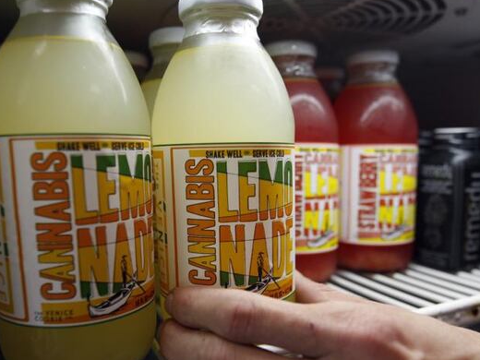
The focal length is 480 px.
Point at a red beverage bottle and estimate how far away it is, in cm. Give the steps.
Pixel: (312, 161)
Edge pixels: (299, 41), (323, 281)
Apparent size = √((323 - 299)² + (281 - 41)²) = 241 px
True size ≈ 18.1 cm
Distance = focal length · true size / apparent size = 480 · 18.1 / 241 = 36.0 cm
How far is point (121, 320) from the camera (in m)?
0.238
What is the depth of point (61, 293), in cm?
22.6
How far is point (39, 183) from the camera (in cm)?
21.9
